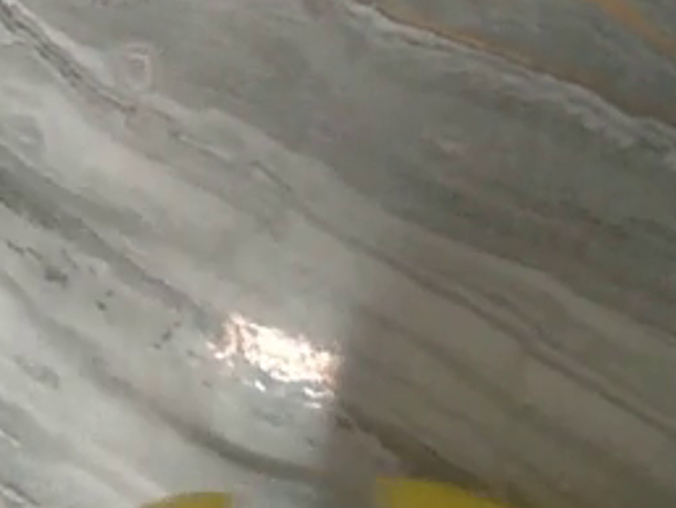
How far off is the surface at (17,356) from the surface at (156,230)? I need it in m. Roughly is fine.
0.03 m.
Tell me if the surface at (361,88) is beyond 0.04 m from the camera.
Yep.
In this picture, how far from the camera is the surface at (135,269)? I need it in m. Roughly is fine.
0.11 m.
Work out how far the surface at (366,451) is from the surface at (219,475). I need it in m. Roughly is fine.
0.02 m.
